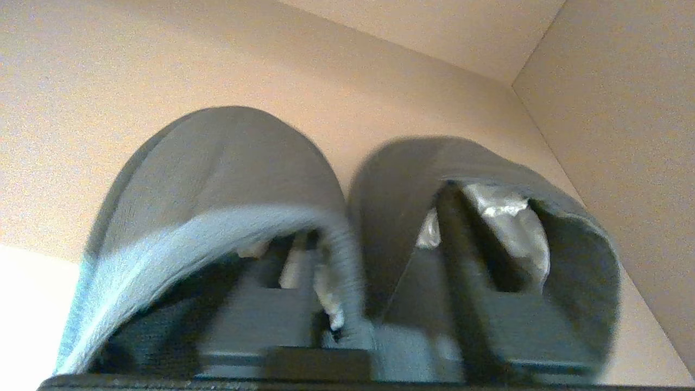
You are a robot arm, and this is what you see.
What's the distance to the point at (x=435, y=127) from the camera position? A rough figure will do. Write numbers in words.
Three hundred sixty-three millimetres
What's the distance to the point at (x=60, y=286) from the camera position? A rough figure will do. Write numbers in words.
One hundred forty-two millimetres
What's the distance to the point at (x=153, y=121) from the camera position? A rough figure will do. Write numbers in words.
Two hundred thirty-eight millimetres
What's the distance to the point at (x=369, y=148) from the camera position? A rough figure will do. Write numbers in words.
Two hundred ninety-five millimetres
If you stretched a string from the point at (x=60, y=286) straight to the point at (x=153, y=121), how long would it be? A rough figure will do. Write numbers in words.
One hundred thirty-two millimetres
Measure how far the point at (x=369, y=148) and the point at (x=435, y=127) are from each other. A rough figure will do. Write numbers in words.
One hundred four millimetres
